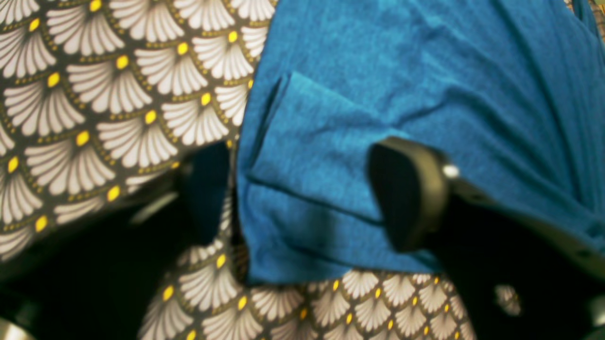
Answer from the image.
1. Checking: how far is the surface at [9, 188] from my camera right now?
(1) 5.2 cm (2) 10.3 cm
(2)
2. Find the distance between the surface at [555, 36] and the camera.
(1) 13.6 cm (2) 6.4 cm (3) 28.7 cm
(3)
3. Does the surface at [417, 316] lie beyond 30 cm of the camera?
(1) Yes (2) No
(2)
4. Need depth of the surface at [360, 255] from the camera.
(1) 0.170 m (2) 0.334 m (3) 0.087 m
(1)
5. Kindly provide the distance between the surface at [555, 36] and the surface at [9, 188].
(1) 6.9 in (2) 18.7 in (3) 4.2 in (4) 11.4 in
(2)
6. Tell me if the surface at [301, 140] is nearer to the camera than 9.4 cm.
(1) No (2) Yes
(1)
